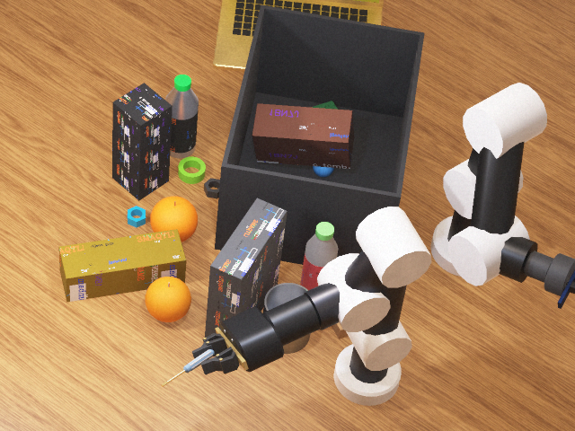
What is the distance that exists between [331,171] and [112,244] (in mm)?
446

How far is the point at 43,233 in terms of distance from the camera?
9.201 ft

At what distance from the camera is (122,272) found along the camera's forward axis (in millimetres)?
2690

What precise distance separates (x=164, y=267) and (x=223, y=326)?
307mm

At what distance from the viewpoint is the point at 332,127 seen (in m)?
2.833

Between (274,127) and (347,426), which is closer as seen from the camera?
(347,426)

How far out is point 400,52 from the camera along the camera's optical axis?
9.606 ft

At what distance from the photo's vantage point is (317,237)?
2650 mm

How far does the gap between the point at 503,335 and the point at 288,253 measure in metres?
0.396

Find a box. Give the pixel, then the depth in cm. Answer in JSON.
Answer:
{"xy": [304, 136], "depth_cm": 283.0}

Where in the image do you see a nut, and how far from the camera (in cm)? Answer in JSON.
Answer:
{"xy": [212, 184], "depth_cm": 289.9}

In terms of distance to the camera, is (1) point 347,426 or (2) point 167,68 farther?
(2) point 167,68

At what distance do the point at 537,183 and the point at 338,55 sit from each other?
44.1 centimetres

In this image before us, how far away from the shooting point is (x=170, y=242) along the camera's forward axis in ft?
8.955

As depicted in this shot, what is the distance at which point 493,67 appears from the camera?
3.167 m

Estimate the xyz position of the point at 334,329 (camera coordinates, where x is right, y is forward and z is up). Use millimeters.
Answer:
(80, 2717, -192)

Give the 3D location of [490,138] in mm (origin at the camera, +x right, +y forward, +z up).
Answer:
(324, 2552, 122)

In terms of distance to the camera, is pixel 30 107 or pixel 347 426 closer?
pixel 347 426

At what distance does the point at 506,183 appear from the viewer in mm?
2571
